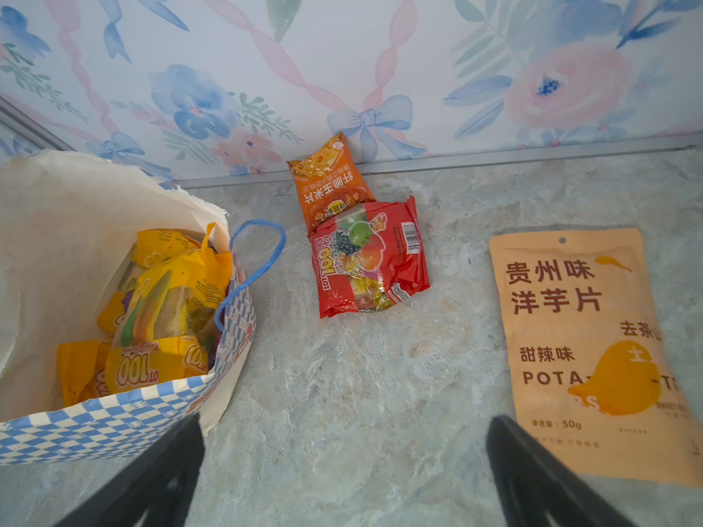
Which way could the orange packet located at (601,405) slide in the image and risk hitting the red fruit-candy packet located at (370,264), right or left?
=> left
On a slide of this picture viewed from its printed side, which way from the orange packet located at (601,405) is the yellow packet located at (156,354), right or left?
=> left
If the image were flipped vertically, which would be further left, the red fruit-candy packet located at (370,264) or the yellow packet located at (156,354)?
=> the yellow packet
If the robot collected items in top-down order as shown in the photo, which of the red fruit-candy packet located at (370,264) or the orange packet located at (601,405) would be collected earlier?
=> the red fruit-candy packet
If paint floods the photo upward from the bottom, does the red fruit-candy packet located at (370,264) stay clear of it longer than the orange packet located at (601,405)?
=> yes
